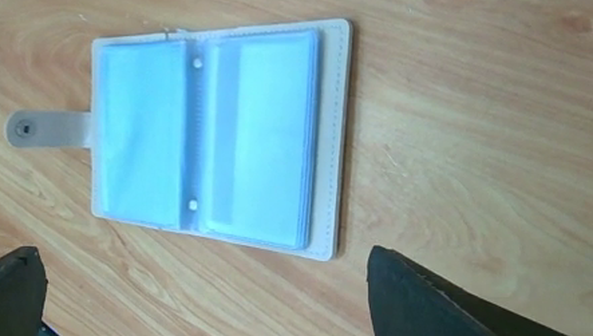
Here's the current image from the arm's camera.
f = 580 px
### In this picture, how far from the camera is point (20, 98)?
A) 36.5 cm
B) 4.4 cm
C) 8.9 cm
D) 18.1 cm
A)

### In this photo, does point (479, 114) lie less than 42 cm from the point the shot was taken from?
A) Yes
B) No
A)

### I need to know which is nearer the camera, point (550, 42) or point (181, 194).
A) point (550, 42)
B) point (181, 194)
A)

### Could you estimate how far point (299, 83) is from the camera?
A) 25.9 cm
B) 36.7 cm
A)

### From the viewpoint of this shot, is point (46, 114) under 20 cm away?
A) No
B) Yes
A)

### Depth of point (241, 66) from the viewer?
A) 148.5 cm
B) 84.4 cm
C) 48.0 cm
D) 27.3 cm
D)

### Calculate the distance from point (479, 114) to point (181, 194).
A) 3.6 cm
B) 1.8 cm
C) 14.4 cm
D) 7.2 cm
C)

